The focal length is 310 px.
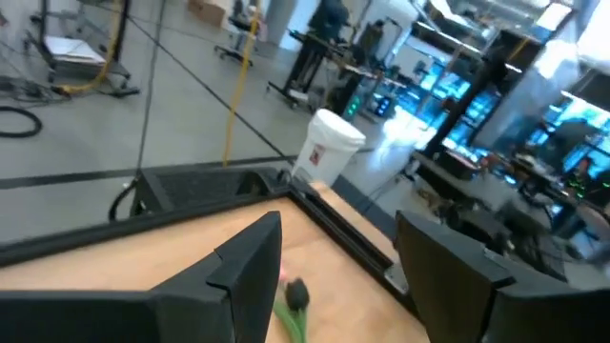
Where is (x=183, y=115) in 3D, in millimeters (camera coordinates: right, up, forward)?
(-1155, 548, 2867)

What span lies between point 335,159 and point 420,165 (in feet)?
4.67

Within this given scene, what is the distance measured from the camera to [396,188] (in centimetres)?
369.6

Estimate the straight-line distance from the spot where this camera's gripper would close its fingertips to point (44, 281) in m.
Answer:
0.40

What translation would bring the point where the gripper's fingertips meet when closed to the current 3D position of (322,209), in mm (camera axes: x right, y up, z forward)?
(27, -65, 644)

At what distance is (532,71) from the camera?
870 millimetres

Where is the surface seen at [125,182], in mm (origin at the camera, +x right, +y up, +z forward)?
(-1079, -46, 1818)

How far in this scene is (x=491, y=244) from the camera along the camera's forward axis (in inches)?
15.37

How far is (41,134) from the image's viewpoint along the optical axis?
1816mm

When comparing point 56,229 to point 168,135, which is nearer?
point 56,229

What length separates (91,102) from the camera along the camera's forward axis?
2321 mm

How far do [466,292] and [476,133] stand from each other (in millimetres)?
1028

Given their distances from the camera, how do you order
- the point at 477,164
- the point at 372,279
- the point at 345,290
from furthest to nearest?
the point at 477,164, the point at 372,279, the point at 345,290

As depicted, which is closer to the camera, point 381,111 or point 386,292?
point 386,292

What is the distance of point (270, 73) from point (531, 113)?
183.55 inches

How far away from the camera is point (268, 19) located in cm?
548.3

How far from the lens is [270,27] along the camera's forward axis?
5506 millimetres

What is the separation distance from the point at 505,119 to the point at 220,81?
12.354 ft

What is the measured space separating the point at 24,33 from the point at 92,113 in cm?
98.5

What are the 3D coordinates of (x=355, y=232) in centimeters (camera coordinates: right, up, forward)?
(11.1, -13.5, 72.5)

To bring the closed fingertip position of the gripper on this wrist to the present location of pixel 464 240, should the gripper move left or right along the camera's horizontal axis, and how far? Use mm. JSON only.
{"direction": "right", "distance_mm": 30}

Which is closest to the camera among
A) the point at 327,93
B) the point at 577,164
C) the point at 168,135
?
the point at 168,135

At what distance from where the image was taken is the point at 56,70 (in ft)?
7.58

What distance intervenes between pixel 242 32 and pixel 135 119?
355.4cm

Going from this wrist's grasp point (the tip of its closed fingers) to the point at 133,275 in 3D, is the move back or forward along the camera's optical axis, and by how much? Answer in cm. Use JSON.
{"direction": "forward", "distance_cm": 29.4}

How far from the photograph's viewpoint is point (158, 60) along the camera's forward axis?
3.67 m

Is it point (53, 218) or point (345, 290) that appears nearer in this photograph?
point (345, 290)
